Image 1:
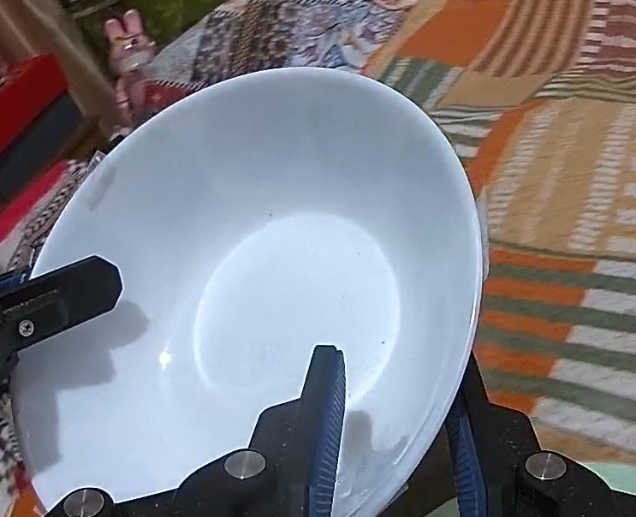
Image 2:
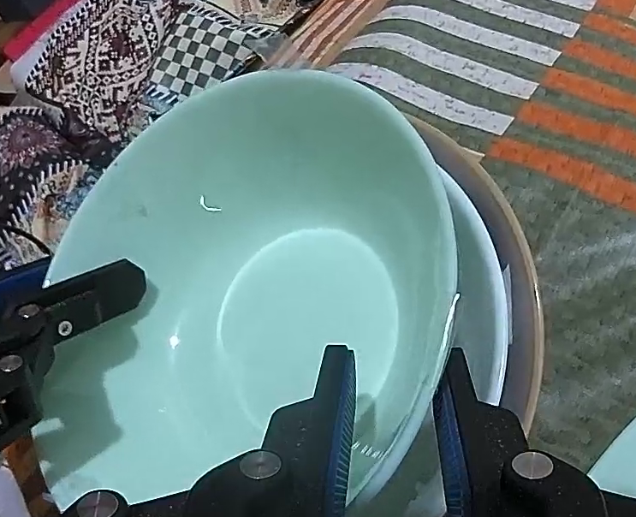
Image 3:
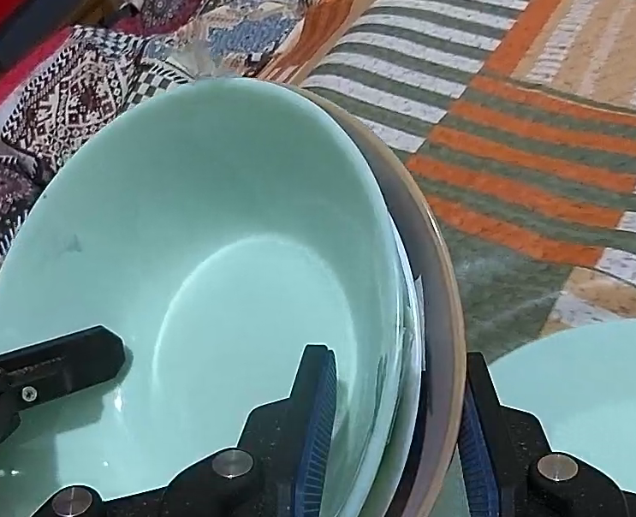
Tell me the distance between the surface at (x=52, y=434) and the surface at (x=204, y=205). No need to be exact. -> approx. 9 centimetres
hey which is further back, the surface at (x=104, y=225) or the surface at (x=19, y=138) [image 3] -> the surface at (x=19, y=138)
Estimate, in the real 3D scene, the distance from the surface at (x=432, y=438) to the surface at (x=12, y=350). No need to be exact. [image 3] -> approx. 14 centimetres
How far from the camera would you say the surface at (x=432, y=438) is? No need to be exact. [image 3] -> approx. 9 centimetres
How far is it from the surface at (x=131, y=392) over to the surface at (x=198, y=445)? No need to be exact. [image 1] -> approx. 3 centimetres
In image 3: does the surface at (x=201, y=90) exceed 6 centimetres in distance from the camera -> yes
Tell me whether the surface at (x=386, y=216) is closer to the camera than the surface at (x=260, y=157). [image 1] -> yes
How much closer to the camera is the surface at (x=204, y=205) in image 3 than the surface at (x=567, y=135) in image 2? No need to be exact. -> 3 centimetres
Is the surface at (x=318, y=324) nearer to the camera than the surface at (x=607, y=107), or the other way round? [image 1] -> the surface at (x=318, y=324)
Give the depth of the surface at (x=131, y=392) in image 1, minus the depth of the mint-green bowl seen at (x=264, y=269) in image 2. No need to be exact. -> -3 centimetres
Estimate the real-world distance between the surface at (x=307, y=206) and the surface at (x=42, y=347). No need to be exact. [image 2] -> approx. 10 centimetres
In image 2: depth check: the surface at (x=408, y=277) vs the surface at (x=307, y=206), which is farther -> the surface at (x=307, y=206)
